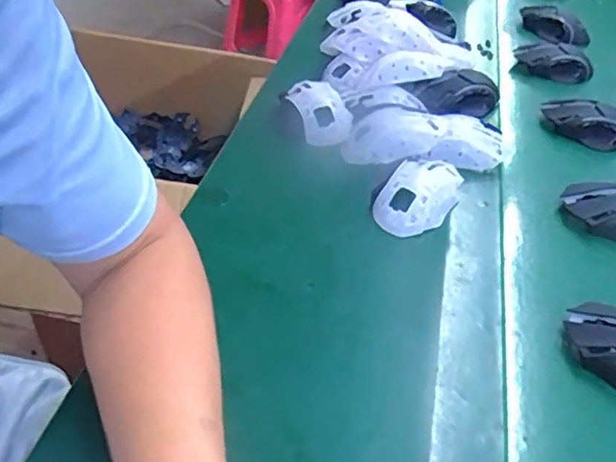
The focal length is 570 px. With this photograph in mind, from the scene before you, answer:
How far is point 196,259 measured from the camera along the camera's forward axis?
398 millimetres

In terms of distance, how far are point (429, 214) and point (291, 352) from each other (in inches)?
7.67

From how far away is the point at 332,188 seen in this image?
57.9cm

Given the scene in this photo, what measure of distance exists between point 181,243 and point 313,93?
300mm

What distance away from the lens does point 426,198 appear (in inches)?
20.83

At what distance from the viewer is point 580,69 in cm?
78.4

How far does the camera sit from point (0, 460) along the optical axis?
1.379ft

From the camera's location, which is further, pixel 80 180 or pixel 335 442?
pixel 335 442

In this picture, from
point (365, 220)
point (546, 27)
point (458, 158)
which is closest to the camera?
point (365, 220)

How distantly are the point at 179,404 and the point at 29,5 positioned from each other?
220 mm

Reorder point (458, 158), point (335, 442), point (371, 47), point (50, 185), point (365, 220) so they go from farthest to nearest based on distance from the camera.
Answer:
point (371, 47), point (458, 158), point (365, 220), point (335, 442), point (50, 185)

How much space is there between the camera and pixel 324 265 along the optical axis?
0.496 m

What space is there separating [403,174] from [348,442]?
26.4 centimetres

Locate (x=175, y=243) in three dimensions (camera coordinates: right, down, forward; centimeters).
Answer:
(-9.1, 0.9, 39.1)

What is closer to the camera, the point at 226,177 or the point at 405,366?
the point at 405,366

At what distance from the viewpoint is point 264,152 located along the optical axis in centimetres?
62.0

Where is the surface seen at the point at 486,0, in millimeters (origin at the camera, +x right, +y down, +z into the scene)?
(313, -404, 995)

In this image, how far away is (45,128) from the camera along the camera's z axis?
296 mm

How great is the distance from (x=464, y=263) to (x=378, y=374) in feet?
0.463

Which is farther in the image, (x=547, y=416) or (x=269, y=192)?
(x=269, y=192)

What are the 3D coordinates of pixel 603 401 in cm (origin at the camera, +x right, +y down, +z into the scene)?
(22.7, 13.1, 43.5)

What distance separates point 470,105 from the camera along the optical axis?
2.207 feet

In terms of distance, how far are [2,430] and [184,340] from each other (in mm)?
200
